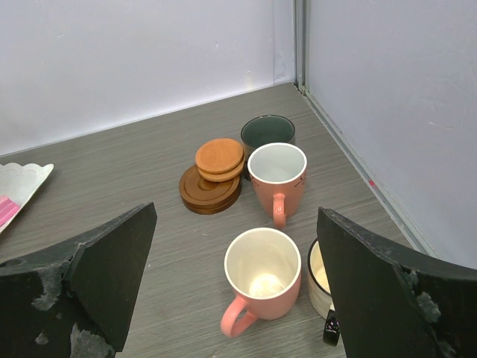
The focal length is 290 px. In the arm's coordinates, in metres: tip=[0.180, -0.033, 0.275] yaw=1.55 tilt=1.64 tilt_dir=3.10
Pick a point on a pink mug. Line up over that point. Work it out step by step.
Pink mug: at (262, 264)
Spot straight below the gripper: (277, 350)
Gap right in the image: about -0.007 m
Gap up in the image: about 0.087 m
Image right, in the arm's axes = (cos(yaw), sin(yaw)) = (cos(1.55), sin(1.55)) = (0.021, 1.000)
Image up, in the arm's axes = (-sin(yaw), cos(yaw)) = (-1.000, 0.021)
Move = gap right * image right + gap up * image up = -0.007 * (0.021, 1.000) + 0.087 * (-1.000, 0.021) = (-0.087, -0.005) m
Target = tip + move = (0.180, -0.033) + (-0.087, -0.005) = (0.093, -0.038) m
Length of the move = sqrt((-0.087)^2 + (-0.005)^2) = 0.087 m
Lined up to begin with (within 0.02 m)? 0.087 >= 0.02, so no
